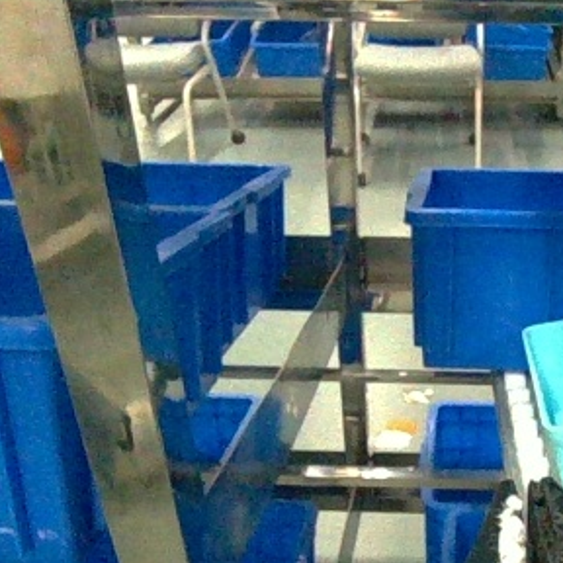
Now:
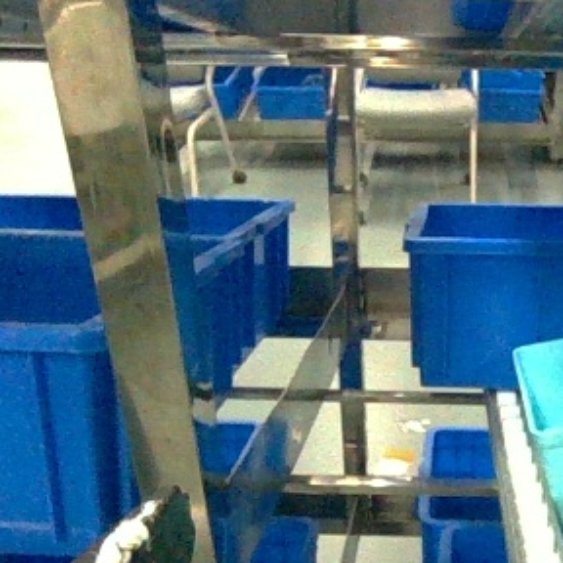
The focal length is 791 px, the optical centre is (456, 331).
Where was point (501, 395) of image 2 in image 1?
[509, 378]
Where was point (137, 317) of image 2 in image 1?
[87, 311]
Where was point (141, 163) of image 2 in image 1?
[83, 131]
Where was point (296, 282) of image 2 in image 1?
[292, 251]
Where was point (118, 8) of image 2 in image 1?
out of view
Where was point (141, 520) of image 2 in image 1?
on the gripper
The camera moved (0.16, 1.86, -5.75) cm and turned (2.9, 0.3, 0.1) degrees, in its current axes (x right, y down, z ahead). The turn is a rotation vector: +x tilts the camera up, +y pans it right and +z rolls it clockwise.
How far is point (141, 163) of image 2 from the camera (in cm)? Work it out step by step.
Match in image 1: (83, 131)
Lens distortion: small
Without the rotation = (83, 131) rotated by (-2.9, -0.3, -0.1) degrees = (82, 173)
Parallax in x = 82 - 141 = -59 px
Pixels from centre = 82 - 456 = -374 px
Depth = (focal length * move right - pixels from centre * move ahead) / parallax = (791 * 0.16 - (-374) * (-5.75)) / (-59) = (126.56 - 2150.5) / (-59) = -2023.94 / (-59) = 34.3 cm
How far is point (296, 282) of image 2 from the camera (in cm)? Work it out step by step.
Match in image 1: (292, 251)
Lens distortion: small
Without the rotation = (292, 251) rotated by (-2.9, -0.3, -0.1) degrees = (288, 291)
Parallax in y = 291 - 282 = 9 px, too small to triangulate
Depth ≈ 119.8 cm
